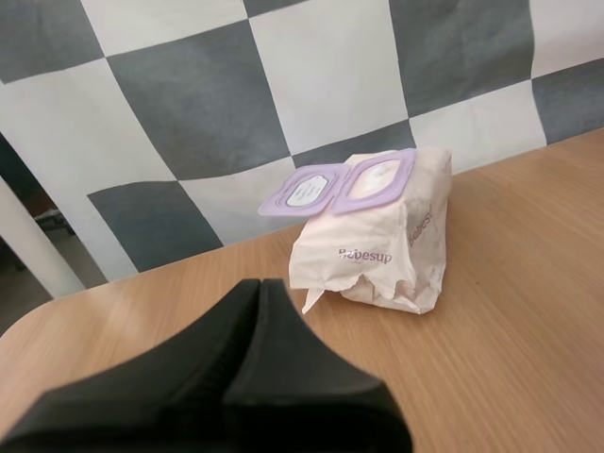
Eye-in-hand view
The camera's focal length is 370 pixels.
### what's the real distance the pack at (377, 249) to the lid at (304, 192)
Answer in centimeters.
12.0

### The surface at (53, 23) and the surface at (305, 344): distance, in centimeters?
43.6

### Tell me whether the pack at (377, 249) is closer to the camera than the surface at (508, 59).
yes

### What distance is the lid at (304, 192) from the camera at, in centimeters?
38.4

### The surface at (305, 344) closer than the surface at (362, 138)?
yes

